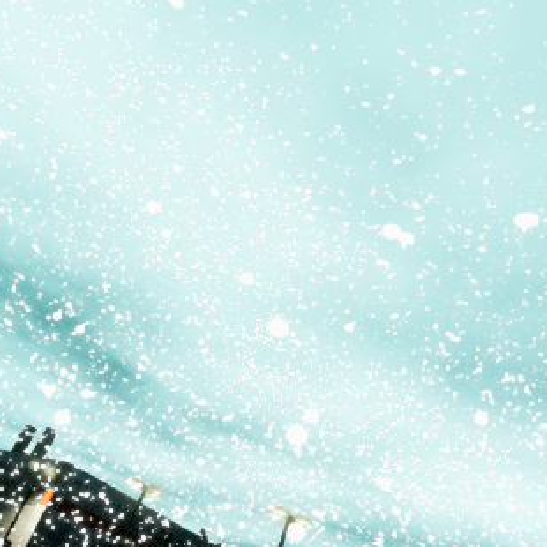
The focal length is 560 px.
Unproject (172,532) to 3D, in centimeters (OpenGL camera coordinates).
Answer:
(-926, -2370, -4870)

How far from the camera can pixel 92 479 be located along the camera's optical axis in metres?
42.7

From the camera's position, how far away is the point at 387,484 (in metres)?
6.42

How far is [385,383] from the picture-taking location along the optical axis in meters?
13.9

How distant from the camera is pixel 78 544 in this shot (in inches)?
1622

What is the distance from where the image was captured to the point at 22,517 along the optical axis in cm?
4003

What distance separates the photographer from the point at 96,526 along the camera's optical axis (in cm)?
4267

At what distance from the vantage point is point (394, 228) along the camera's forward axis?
4.85m

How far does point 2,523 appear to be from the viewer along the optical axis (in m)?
40.8

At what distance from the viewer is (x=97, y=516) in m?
42.9
